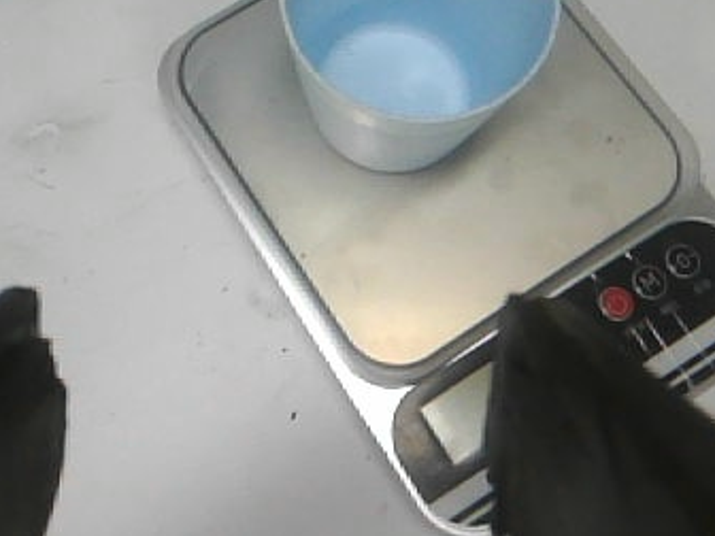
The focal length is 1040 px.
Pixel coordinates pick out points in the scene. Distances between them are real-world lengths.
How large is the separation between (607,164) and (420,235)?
6.9cm

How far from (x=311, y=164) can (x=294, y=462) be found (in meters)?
0.101

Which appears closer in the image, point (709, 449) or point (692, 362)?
point (709, 449)

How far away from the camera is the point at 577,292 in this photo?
1.193ft

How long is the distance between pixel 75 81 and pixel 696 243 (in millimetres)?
233

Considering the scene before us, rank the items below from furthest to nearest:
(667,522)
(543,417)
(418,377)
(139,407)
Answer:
(139,407) → (418,377) → (543,417) → (667,522)

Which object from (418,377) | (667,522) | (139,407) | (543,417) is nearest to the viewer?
(667,522)

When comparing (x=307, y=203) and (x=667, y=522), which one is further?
(x=307, y=203)

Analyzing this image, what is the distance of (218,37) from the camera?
1.171 ft

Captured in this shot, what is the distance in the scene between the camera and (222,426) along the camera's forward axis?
0.367m

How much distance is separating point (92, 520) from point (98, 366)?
0.050 m

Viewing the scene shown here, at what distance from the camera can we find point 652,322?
1.193 feet

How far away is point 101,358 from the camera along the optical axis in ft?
1.212

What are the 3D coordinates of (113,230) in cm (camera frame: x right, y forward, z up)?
(-8.9, 37.9, 1.3)

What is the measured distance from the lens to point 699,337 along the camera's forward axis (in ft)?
1.195

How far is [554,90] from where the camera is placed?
36.2 cm

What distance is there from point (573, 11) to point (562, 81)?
0.028 m

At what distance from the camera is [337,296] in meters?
0.343

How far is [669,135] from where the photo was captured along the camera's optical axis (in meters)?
0.363

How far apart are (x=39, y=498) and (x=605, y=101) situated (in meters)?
0.288

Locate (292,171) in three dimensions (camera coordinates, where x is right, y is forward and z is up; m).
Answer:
(-0.022, 0.349, 0.032)

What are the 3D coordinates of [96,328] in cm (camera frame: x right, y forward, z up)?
(-9.2, 37.2, -2.2)

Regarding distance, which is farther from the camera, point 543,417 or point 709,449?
point 543,417
